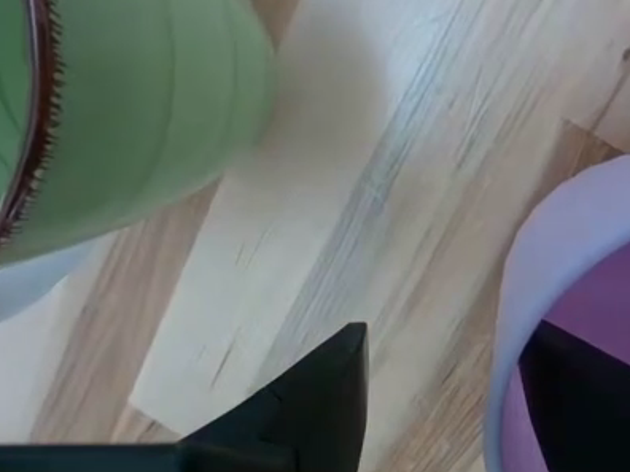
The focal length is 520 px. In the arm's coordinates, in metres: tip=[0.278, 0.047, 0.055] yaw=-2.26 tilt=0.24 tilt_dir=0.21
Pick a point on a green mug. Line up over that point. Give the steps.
Green mug: at (75, 72)
Going straight down, the gripper lands at: (462, 270)
Offset right in the image: about -0.051 m
Offset up in the image: about 0.053 m
Image right, in the arm's axes = (cos(yaw), sin(yaw)) = (cos(-2.26), sin(-2.26)) = (-0.636, -0.772)
Image up, in the arm's axes = (-sin(yaw), cos(yaw)) = (0.772, -0.636)
Move = offset right * image right + offset up * image up = -0.051 * (-0.636, -0.772) + 0.053 * (0.772, -0.636) = (0.073, 0.006) m
New position = tip + move = (0.278, 0.047) + (0.073, 0.006) = (0.351, 0.053) m
Distance to move = sqrt(0.073^2 + 0.006^2) = 0.073 m
Lined up already (within 0.02 m)? 0.073 >= 0.02, so no
